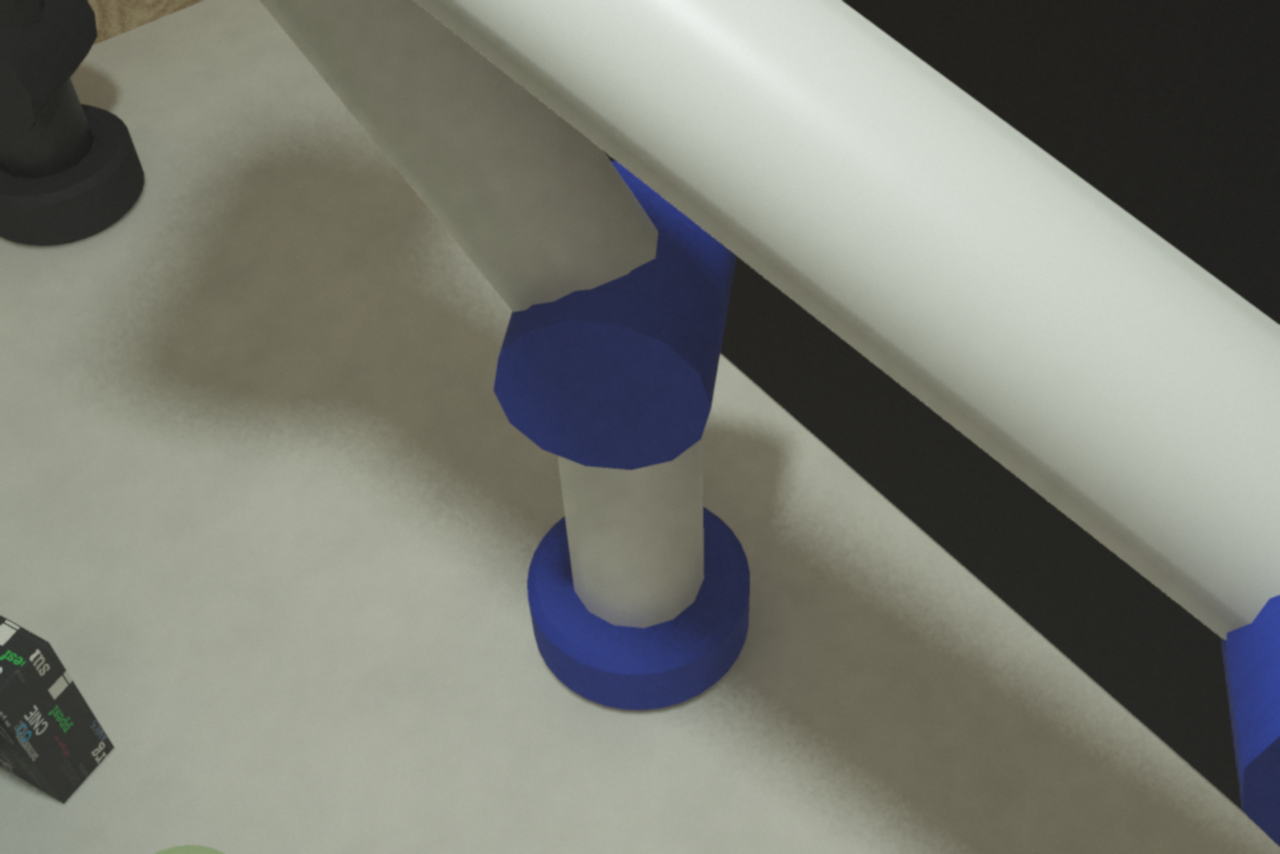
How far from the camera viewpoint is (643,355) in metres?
0.446

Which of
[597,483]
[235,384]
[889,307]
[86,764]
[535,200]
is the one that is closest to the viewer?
[889,307]

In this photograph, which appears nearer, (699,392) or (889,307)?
(889,307)

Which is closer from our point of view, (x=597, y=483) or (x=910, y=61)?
(x=910, y=61)

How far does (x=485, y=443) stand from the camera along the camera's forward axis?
695 mm

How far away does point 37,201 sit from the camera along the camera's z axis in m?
0.776

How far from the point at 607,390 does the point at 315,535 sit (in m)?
0.251

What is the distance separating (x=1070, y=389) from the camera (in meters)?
0.267

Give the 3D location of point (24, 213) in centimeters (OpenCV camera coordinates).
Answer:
(-32.8, -11.4, 77.9)

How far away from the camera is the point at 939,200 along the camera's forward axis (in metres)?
0.271

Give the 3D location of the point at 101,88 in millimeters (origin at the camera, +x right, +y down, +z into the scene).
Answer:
(-330, -207, 897)

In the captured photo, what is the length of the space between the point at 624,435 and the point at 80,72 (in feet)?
1.953

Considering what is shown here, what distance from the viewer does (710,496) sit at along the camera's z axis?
66.8 centimetres

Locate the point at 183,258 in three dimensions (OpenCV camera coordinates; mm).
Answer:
(-246, -91, 790)

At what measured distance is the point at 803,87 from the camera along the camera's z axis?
277 millimetres

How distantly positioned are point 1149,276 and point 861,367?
1.280 metres

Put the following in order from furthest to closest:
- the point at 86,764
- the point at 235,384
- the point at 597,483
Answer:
the point at 235,384
the point at 86,764
the point at 597,483

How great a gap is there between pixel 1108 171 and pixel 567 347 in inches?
56.57

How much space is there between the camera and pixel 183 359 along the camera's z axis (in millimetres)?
740

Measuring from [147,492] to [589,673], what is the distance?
0.243m

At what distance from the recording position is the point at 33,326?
2.493 ft

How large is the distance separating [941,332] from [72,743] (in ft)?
1.404
